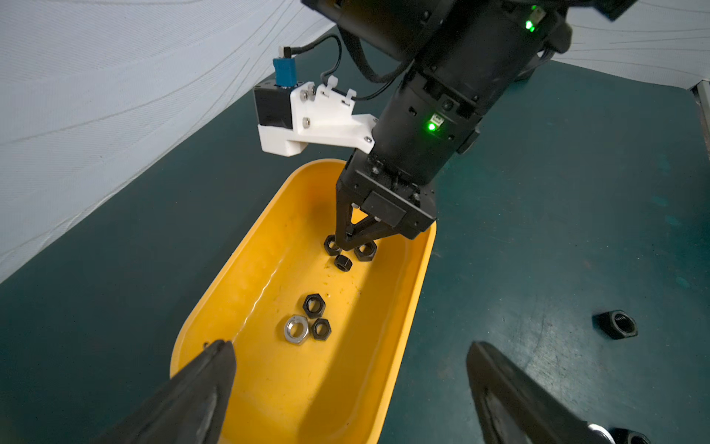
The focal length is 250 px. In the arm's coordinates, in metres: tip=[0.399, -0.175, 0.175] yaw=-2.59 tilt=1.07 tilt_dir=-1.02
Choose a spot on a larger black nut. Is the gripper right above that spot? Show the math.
Larger black nut: at (617, 324)
Where the gripper would land: (352, 379)
Offset right in the picture ~ 0.267 m
Offset up in the picture ~ 0.041 m
Picture right, in the arm's axes = (cos(yaw), sin(yaw)) = (cos(-2.59), sin(-2.59)) = (-0.852, -0.524)
Picture up, in the arm's axes = (-sin(yaw), cos(yaw)) = (0.524, -0.852)
Move = offset right * picture right + offset up * picture up = 0.267 * (-0.852, -0.524) + 0.041 * (0.524, -0.852) = (-0.206, -0.175) m
New position = tip + move = (0.399, -0.175) + (-0.206, -0.175) = (0.193, -0.350) m
Length of the move = sqrt((-0.206)**2 + (-0.175)**2) = 0.270 m
Lined up (within 0.02 m)? 0.270 >= 0.02, so no
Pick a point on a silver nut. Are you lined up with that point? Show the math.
Silver nut: at (297, 319)
Where the gripper would land: (352, 379)
Offset right in the picture ~ -0.055 m
Offset up in the picture ~ 0.047 m
Picture right, in the arm's axes = (cos(yaw), sin(yaw)) = (cos(-2.59), sin(-2.59)) = (-0.852, -0.524)
Picture up, in the arm's axes = (-sin(yaw), cos(yaw)) = (0.524, -0.852)
Move = offset right * picture right + offset up * picture up = -0.055 * (-0.852, -0.524) + 0.047 * (0.524, -0.852) = (0.071, -0.011) m
New position = tip + move = (0.399, -0.175) + (0.071, -0.011) = (0.470, -0.186) m
Length of the move = sqrt(0.071**2 + (-0.011)**2) = 0.072 m
Lined up (within 0.02 m)? 0.072 >= 0.02, so no
